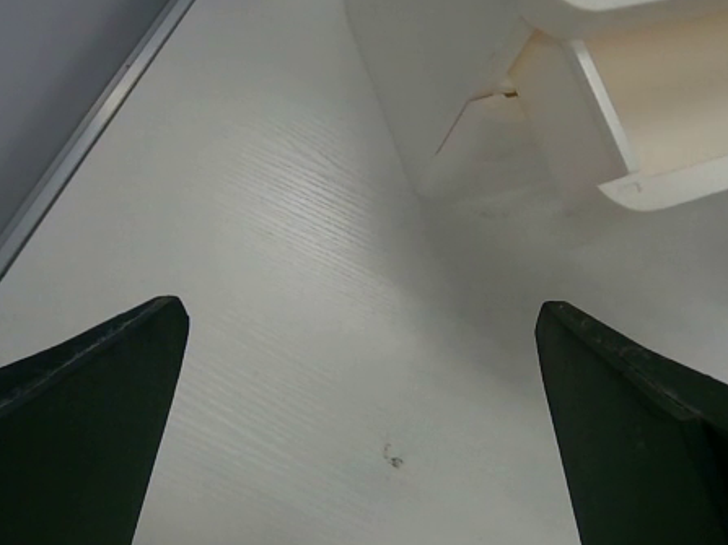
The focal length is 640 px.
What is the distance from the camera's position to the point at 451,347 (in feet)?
1.458

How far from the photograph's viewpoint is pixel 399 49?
39.1 centimetres

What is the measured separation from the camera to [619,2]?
22.6cm

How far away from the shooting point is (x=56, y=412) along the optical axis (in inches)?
3.75

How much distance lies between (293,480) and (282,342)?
0.292ft

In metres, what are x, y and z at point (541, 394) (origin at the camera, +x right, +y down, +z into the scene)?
(0.124, 0.085, 0.444)

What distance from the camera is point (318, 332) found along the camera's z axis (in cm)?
43.7

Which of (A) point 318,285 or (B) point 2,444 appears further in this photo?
(A) point 318,285

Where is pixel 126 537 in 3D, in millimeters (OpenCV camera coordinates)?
(-45, 50, 123)

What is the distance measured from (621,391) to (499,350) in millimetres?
355

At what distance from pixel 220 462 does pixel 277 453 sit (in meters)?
0.036

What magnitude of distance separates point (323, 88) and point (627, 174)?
289mm

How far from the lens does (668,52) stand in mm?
313

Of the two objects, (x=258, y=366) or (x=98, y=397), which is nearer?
(x=98, y=397)

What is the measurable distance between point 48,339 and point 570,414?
38.1 cm

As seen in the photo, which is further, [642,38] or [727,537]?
[642,38]

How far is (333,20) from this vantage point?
1.600 ft

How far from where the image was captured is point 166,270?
43.5 centimetres

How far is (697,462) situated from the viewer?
7.5cm

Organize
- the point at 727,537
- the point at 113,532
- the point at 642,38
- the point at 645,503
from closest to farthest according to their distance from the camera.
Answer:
1. the point at 727,537
2. the point at 645,503
3. the point at 113,532
4. the point at 642,38

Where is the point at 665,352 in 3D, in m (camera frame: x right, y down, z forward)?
(0.221, 0.058, 0.460)

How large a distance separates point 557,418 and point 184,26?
1.440ft

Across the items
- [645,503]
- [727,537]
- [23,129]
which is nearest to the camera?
[727,537]
